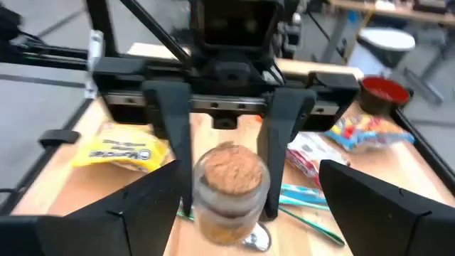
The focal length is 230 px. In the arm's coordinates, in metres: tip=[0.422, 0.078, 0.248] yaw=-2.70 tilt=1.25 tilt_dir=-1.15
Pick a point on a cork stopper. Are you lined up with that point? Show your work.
Cork stopper: pixel (232, 164)
Going straight down, the gripper lands at: (248, 179)
Error right in the image ≈ -0.008 m
Error up in the image ≈ 0.008 m
Image right, in the arm's axes = (cos(yaw), sin(yaw)) = (cos(-2.70), sin(-2.70)) = (-0.904, -0.427)
Image up, in the arm's axes = (-sin(yaw), cos(yaw)) = (0.427, -0.904)
Move = error right · image right + error up · image up = -0.008 · (-0.904, -0.427) + 0.008 · (0.427, -0.904) = (0.011, -0.004) m
Target = tip + move = (0.422, 0.078) + (0.011, -0.004) = (0.433, 0.074) m
Length of the move = √(0.011² + (-0.004)²) = 0.012 m
Lined up (within 0.02 m)? 0.012 < 0.02, so yes
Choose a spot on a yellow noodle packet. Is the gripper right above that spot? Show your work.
Yellow noodle packet: pixel (125, 146)
Going straight down, the gripper lands at: (248, 179)
Error right in the image ≈ -0.160 m
Error up in the image ≈ 0.187 m
Image right, in the arm's axes = (cos(yaw), sin(yaw)) = (cos(-2.70), sin(-2.70)) = (-0.904, -0.427)
Image up, in the arm's axes = (-sin(yaw), cos(yaw)) = (0.427, -0.904)
Move = error right · image right + error up · image up = -0.160 · (-0.904, -0.427) + 0.187 · (0.427, -0.904) = (0.224, -0.101) m
Target = tip + move = (0.422, 0.078) + (0.224, -0.101) = (0.646, -0.023) m
Length of the move = √(0.224² + (-0.101)²) = 0.246 m
Lined up (within 0.02 m)? 0.246 ≥ 0.02, so no
